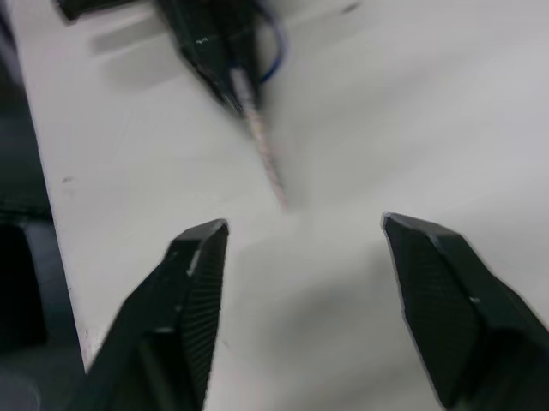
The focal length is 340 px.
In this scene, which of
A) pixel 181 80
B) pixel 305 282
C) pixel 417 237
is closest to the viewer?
pixel 417 237

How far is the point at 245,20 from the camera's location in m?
0.13

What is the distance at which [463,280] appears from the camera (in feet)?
0.21

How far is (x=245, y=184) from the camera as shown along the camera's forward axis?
135 mm

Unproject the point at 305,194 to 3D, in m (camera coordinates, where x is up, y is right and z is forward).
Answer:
(0.003, 0.012, 0.131)

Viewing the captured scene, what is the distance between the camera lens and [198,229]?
9.0 cm

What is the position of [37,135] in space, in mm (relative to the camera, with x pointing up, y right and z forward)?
(31, -110, 153)

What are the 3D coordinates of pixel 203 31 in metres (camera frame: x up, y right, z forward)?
(0.065, -0.027, 0.125)

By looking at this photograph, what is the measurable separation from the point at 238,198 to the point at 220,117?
0.127 feet

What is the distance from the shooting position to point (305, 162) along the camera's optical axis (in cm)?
13.6

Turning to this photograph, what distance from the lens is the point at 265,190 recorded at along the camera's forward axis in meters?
0.13

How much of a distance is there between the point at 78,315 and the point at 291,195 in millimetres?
92

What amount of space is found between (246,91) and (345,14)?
0.256ft

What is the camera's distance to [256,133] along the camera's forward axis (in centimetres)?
12.8

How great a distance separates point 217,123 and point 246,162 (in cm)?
2.3

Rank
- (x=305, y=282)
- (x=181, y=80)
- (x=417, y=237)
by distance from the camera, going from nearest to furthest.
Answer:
1. (x=417, y=237)
2. (x=305, y=282)
3. (x=181, y=80)

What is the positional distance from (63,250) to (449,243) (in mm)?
136

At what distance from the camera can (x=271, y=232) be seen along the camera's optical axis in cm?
12.6

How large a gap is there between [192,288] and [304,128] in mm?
95

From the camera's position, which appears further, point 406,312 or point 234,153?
point 234,153

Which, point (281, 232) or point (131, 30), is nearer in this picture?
point (281, 232)

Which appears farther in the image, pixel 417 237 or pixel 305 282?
pixel 305 282

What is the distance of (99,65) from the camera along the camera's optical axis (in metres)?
0.16
